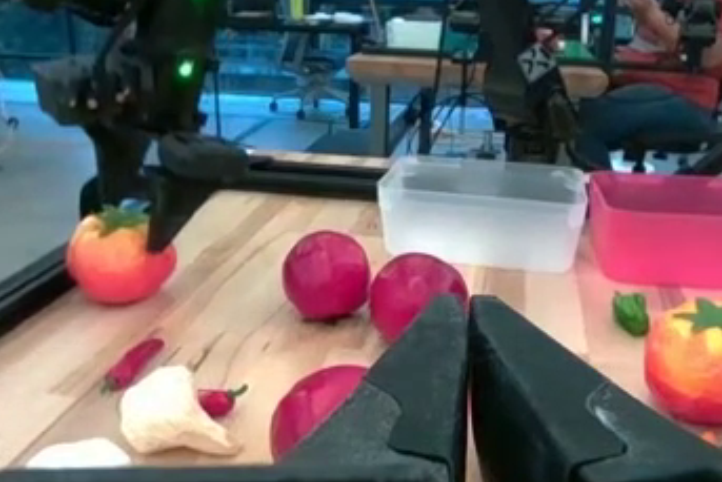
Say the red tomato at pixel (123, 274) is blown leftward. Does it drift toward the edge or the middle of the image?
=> the edge
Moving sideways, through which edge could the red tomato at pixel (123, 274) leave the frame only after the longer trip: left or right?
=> right
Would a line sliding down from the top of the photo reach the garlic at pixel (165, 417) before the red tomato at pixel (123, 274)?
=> no
